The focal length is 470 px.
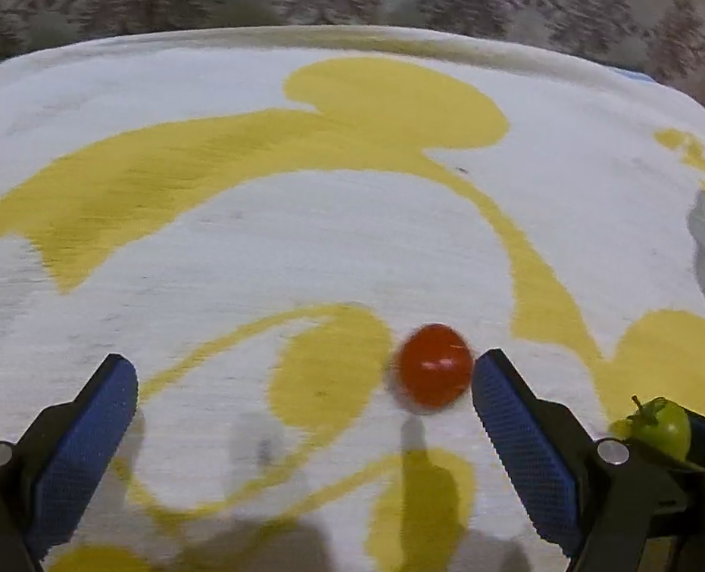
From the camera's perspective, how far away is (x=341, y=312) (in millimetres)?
184

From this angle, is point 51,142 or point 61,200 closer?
point 61,200

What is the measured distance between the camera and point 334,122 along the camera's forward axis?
0.262 m

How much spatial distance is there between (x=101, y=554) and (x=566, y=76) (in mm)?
440

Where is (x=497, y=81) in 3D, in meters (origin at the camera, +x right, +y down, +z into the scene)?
(0.122, -0.162, 0.339)

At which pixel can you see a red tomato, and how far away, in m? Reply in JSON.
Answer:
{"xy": [432, 364], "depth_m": 0.150}

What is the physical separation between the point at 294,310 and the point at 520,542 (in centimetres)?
12.2

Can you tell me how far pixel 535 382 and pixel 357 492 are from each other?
0.271ft

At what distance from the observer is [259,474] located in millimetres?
139

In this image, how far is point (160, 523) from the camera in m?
0.122

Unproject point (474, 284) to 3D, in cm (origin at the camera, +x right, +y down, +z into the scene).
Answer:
(5.4, 0.0, 20.2)

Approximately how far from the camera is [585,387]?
173mm

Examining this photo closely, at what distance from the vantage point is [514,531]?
0.135 m

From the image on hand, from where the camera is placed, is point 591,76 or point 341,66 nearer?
point 341,66

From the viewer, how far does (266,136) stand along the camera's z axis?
0.243 m

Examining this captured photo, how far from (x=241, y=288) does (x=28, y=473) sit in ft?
0.414

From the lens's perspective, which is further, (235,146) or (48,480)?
(235,146)

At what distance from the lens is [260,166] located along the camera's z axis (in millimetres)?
228
